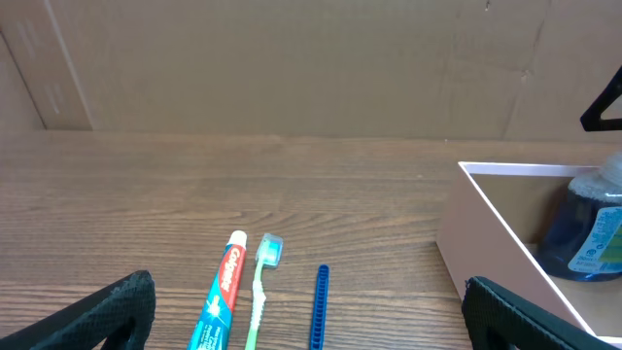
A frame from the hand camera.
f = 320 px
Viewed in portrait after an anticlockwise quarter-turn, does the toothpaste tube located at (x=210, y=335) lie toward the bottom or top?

bottom

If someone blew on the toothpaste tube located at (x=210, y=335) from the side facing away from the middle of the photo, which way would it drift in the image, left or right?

right

